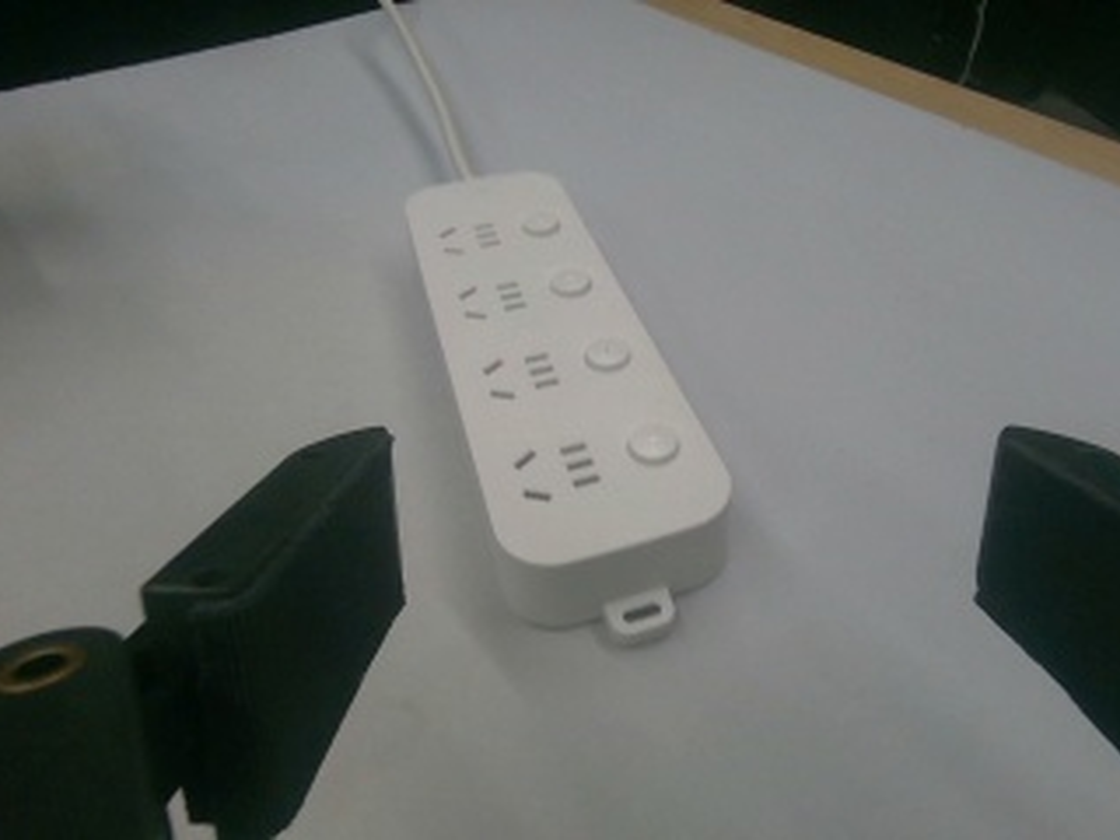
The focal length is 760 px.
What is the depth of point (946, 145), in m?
0.42
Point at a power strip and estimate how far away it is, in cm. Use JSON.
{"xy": [603, 474], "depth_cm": 21.2}
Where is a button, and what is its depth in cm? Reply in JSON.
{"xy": [652, 446], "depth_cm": 21.8}
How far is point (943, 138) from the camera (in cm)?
42.5
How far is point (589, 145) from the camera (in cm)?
41.8
